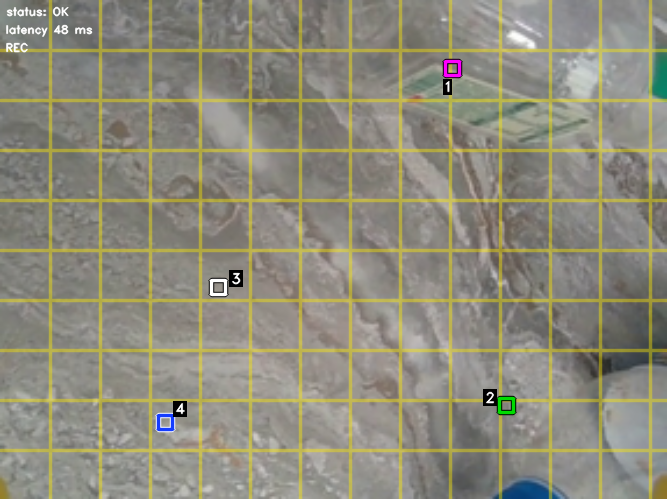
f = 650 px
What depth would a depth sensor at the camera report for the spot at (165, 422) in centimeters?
~17 cm.
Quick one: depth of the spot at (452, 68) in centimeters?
~19 cm.
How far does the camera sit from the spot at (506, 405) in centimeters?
~25 cm.
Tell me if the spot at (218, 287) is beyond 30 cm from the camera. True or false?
False.
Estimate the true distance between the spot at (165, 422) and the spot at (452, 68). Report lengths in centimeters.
~13 cm.
